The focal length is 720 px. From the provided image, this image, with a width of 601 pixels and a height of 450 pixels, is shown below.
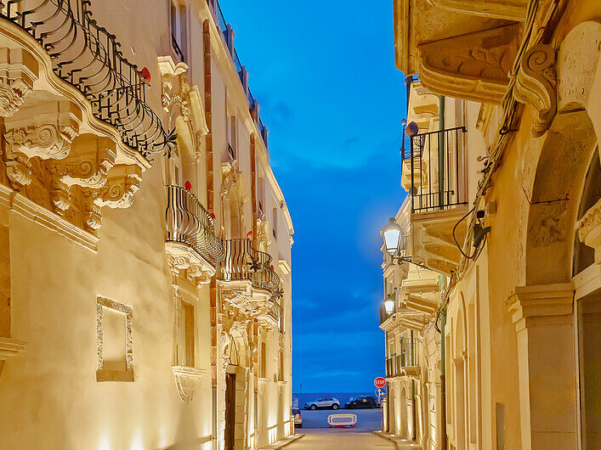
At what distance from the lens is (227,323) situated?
21.2 meters

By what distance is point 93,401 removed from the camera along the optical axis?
10.3m

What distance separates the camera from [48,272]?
9113mm

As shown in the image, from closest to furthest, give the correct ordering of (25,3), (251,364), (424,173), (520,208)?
(520,208), (25,3), (424,173), (251,364)

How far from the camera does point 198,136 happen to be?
18.5 m

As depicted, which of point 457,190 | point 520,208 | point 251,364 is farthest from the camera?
point 251,364

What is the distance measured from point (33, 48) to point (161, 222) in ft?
27.1

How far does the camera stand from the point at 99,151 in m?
9.39

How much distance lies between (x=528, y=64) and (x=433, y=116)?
15324 mm

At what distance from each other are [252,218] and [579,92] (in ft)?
80.0

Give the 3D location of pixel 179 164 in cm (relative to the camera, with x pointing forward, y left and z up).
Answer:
(1705, 286, 144)

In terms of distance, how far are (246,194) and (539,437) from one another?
21.4 m

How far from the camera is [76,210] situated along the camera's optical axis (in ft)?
33.0

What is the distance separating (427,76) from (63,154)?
4.17 meters

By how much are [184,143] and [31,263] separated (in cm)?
940

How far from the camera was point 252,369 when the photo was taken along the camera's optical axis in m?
26.5

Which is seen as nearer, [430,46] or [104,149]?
[430,46]

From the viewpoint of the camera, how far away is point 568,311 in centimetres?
536

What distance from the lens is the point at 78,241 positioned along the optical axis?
1011cm

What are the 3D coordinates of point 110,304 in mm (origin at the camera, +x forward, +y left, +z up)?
(11362, 3035, -1272)

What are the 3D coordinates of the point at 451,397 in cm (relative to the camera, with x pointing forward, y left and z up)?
(1549, -317, -365)

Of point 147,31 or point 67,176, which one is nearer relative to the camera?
point 67,176
